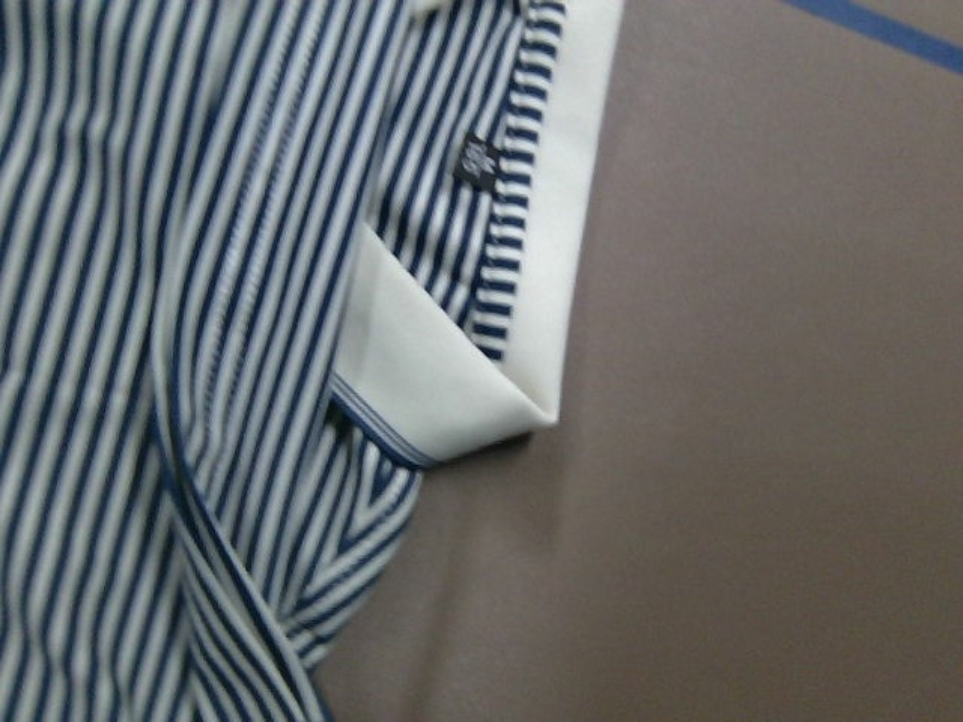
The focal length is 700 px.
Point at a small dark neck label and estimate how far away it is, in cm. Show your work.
Pixel: (476, 166)
Edges: (471, 184), (487, 142)
Size in pixels = √((487 − 471)² + (184 − 142)²) = 45 px
True size ≈ 1.4 cm
Depth = focal length × true size ÷ size in pixels = 700 × 1.4 ÷ 45 = 21.8 cm
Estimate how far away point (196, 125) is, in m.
0.183
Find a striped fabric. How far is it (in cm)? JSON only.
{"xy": [202, 518], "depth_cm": 17.8}
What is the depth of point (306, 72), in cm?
18.9
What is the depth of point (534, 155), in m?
0.209
